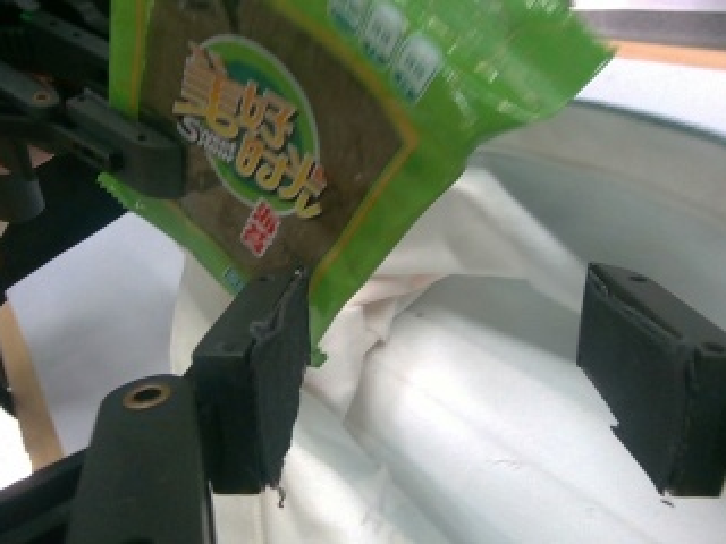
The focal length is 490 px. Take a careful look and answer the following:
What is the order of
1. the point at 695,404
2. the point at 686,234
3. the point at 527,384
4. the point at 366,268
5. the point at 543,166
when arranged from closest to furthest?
the point at 695,404, the point at 366,268, the point at 686,234, the point at 543,166, the point at 527,384

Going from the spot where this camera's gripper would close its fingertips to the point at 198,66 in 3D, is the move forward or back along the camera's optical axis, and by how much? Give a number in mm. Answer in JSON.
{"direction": "forward", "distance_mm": 33}

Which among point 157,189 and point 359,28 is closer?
point 359,28

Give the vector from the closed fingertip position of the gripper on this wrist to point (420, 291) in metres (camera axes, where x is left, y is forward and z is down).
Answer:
(-0.017, 0.178, 0.003)

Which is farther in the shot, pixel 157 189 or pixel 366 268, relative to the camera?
pixel 157 189

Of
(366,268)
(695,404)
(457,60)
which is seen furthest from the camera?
(366,268)

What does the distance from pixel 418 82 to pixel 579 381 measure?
176mm

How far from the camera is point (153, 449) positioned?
5.8cm

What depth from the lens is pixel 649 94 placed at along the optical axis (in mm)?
353

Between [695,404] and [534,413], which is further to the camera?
[534,413]

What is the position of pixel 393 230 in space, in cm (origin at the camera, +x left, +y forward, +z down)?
(-0.8, 12.8, -1.1)

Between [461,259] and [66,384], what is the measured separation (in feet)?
0.976

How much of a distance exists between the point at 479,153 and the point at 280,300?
6.48 inches

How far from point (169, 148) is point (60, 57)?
0.080 meters

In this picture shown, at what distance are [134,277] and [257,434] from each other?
394mm

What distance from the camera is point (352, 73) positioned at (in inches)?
4.64

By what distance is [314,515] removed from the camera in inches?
7.35

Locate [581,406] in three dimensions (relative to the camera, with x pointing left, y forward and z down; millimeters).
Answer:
(-101, 218, 62)

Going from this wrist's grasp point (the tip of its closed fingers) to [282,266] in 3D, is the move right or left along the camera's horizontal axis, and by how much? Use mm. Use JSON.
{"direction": "left", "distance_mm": 43}

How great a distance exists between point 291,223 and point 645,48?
16.69 inches

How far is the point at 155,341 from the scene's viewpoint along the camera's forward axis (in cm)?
36.3

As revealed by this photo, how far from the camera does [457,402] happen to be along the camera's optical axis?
24.2 cm

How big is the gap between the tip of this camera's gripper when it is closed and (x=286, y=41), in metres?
0.076

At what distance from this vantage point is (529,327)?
254 mm

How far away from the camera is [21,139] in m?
0.174

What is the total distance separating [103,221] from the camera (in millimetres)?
520

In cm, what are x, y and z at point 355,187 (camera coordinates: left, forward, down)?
(0.2, 13.1, -2.3)
